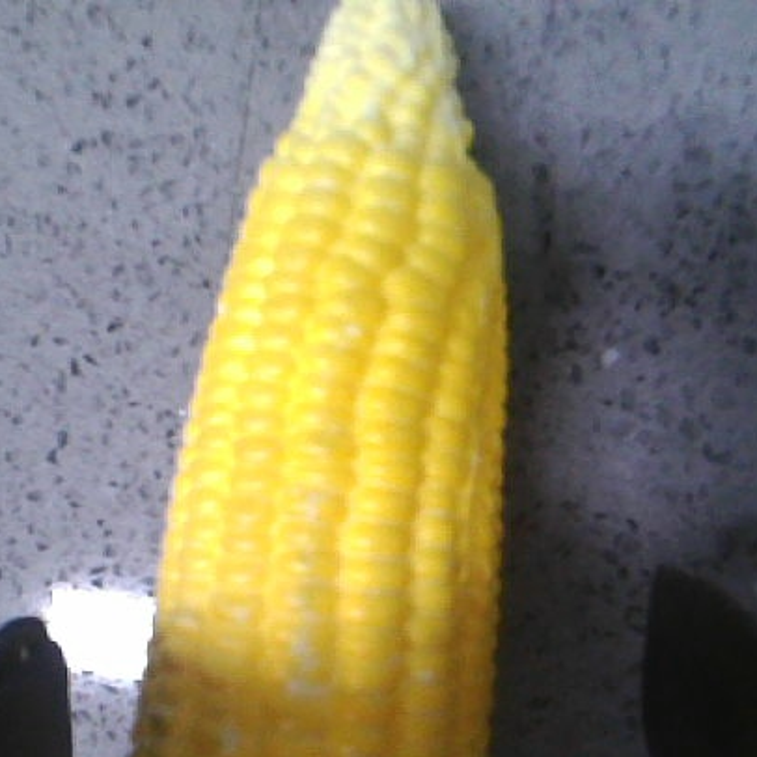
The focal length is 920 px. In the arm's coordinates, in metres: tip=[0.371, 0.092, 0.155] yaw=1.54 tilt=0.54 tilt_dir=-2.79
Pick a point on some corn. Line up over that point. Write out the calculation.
Corn: pixel (310, 754)
Where the gripper would land: (368, 677)
Offset right in the picture ~ -0.005 m
Offset up in the picture ~ -0.006 m
Picture right, in the arm's axes = (cos(yaw), sin(yaw)) = (cos(1.54), sin(1.54)) = (0.031, 1.000)
Picture up, in the arm's axes = (-sin(yaw), cos(yaw)) = (-1.000, 0.031)
Move = offset right * picture right + offset up * picture up = -0.005 * (0.031, 1.000) + (-0.006) * (-1.000, 0.031) = (0.006, -0.005) m
New position = tip + move = (0.371, 0.092) + (0.006, -0.005) = (0.377, 0.087) m
Length of the move = sqrt(0.006**2 + (-0.005)**2) = 0.008 m
Already lined up (within 0.02 m)? 0.008 < 0.02, so yes
